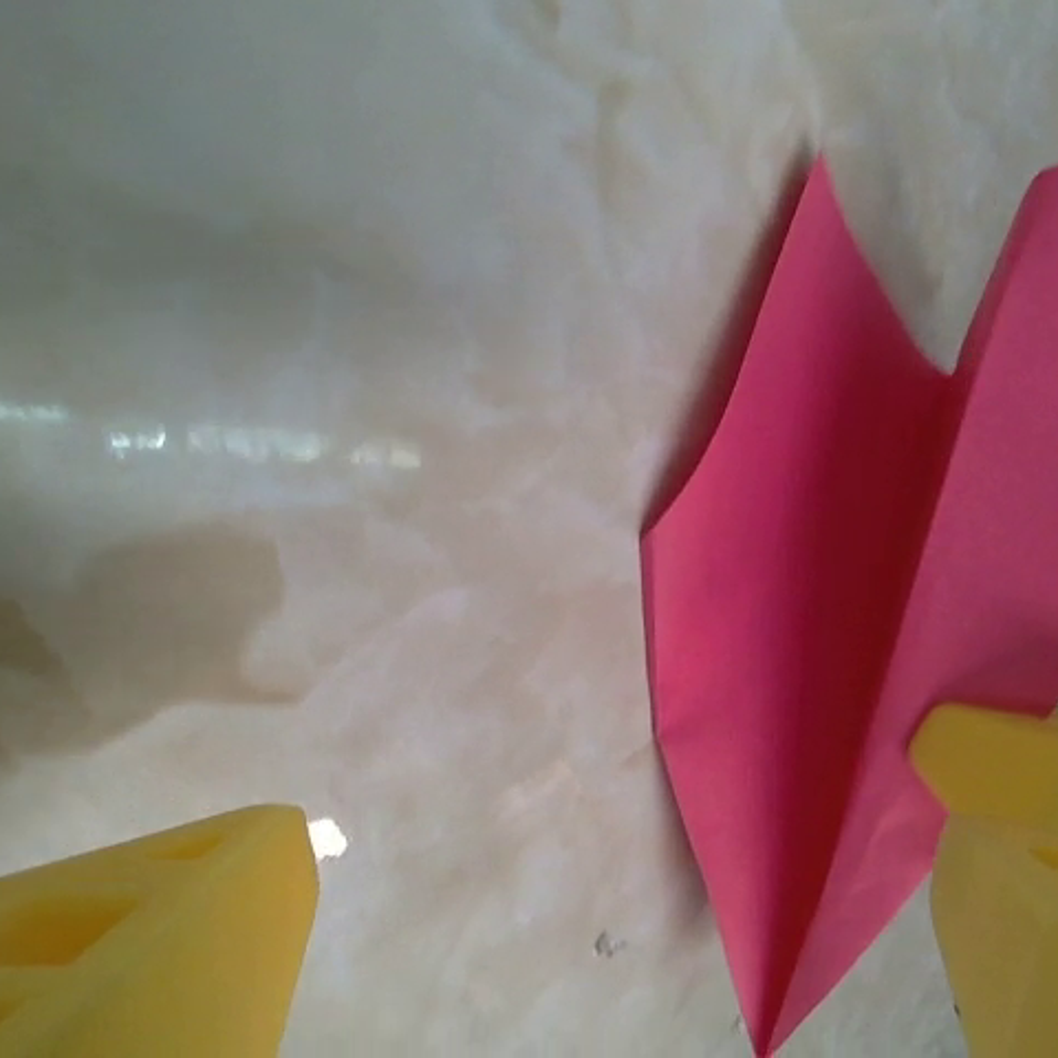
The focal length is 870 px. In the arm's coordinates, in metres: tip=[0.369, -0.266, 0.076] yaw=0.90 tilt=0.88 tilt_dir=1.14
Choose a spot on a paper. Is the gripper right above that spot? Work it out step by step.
Paper: pixel (981, 527)
Going straight down, the gripper lands at: (336, 698)
Offset right in the picture ≈ 0.105 m
Offset up in the picture ≈ 0.016 m
Picture right, in the arm's axes = (cos(yaw), sin(yaw)) = (cos(0.90), sin(0.90)) = (0.622, 0.783)
Picture up, in the arm's axes = (-sin(yaw), cos(yaw)) = (-0.783, 0.622)
Move = offset right × picture right + offset up × picture up = 0.105 × (0.622, 0.783) + 0.016 × (-0.783, 0.622) = (0.053, 0.092) m
Target = tip + move = (0.369, -0.266) + (0.053, 0.092) = (0.422, -0.174) m
Length of the move = √(0.053² + 0.092²) = 0.106 m
Lined up (within 0.02 m)? 0.106 ≥ 0.02, so no
